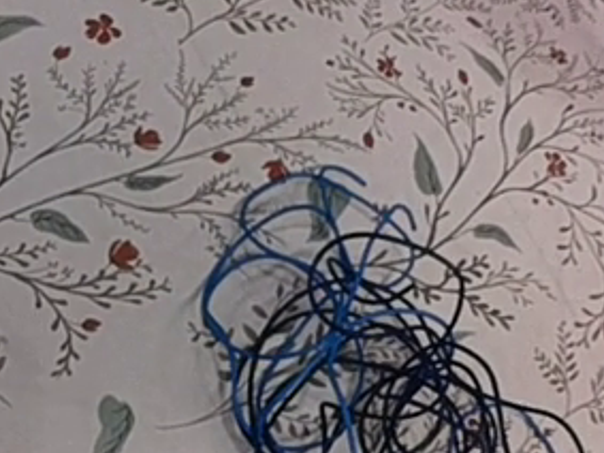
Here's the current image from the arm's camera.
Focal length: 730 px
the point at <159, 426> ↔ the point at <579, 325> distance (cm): 20.9
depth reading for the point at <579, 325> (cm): 33.5
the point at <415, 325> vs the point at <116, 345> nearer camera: point at <116, 345>
